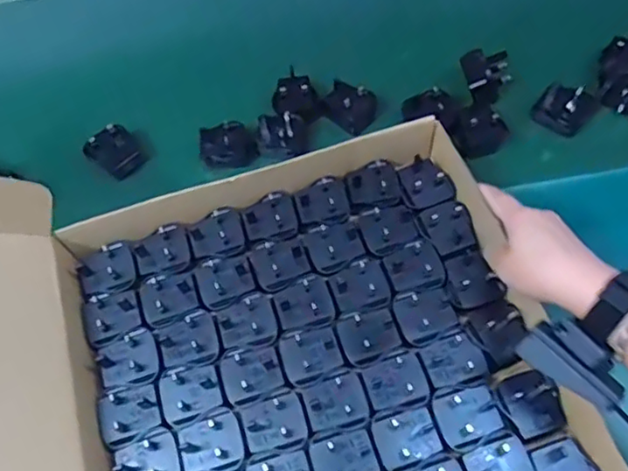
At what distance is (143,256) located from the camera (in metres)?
0.539

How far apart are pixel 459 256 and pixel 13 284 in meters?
0.358

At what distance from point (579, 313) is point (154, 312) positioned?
1.099 ft

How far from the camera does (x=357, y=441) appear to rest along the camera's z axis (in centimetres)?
46.0

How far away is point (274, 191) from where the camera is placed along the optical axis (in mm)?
575

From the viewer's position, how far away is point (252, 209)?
0.542m

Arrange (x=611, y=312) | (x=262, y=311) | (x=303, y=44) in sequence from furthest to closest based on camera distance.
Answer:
(x=303, y=44)
(x=262, y=311)
(x=611, y=312)

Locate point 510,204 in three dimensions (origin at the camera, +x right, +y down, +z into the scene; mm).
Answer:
(157, -25, 482)

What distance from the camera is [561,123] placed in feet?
1.980

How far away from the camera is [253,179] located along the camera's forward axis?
22.35 inches

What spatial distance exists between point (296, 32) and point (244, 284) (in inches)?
16.04

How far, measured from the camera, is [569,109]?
1.953 feet

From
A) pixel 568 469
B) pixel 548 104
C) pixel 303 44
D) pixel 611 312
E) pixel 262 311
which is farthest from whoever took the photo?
pixel 303 44

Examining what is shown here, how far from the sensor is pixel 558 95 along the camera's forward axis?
0.607 metres

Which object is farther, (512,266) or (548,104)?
(548,104)

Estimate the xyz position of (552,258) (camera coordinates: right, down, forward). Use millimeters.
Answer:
(168, 16, 425)

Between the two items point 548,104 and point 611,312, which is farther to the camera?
point 548,104

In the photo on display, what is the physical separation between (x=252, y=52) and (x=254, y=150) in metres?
0.255

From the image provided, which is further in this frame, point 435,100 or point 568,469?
point 435,100

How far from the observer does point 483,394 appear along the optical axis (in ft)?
1.551

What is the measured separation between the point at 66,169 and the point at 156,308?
20.3 cm

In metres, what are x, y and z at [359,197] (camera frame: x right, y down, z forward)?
(0.042, -0.035, 0.558)

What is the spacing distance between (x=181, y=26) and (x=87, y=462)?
602 millimetres
